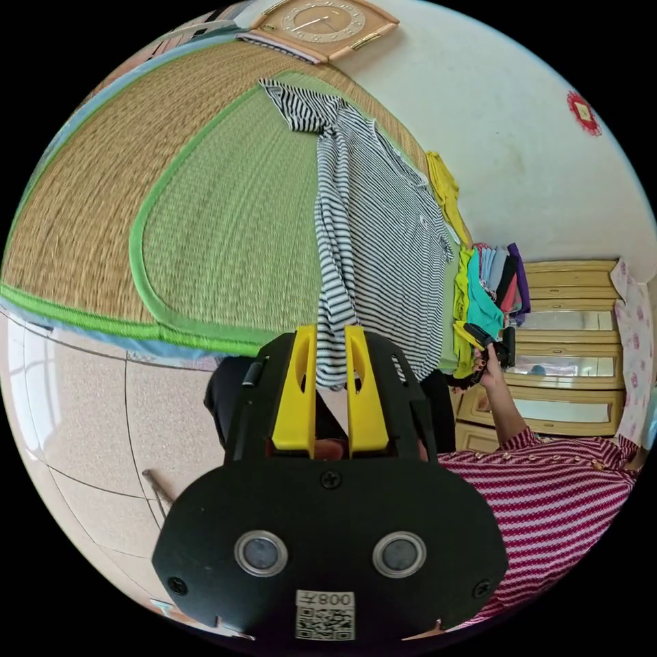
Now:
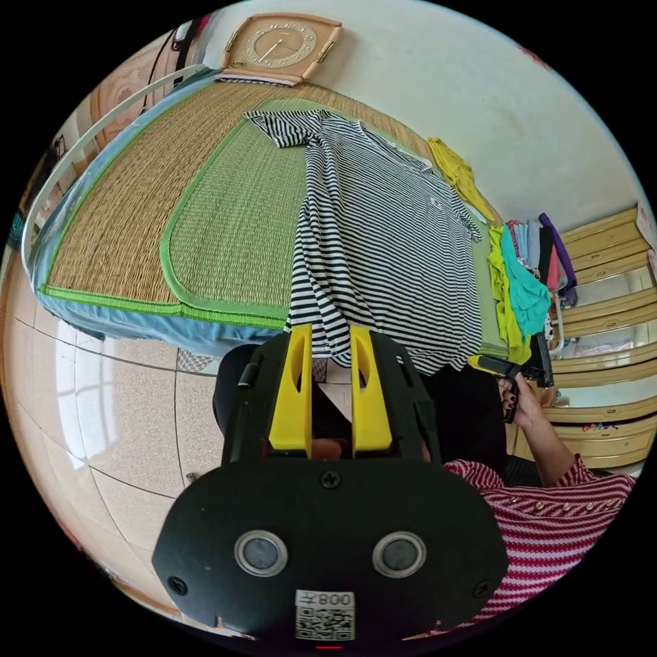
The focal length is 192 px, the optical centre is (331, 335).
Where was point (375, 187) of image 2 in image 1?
[376, 197]
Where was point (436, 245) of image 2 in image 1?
[418, 263]
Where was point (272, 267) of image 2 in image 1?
[272, 284]
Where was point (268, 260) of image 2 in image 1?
[269, 275]
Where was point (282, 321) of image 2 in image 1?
hidden
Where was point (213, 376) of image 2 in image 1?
[167, 367]
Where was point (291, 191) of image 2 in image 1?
[297, 187]
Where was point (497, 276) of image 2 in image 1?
[459, 296]
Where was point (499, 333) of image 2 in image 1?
[454, 349]
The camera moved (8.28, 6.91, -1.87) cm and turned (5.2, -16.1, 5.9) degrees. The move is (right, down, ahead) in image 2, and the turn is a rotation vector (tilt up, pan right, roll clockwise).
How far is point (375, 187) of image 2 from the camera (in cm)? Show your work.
Match in image 1: (376, 197)
Lens distortion: too large to triangulate
Depth by eye ~ 43.6 cm
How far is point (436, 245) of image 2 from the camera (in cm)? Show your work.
Match in image 1: (418, 263)
Lens distortion: too large to triangulate
Depth by eye ~ 50.5 cm
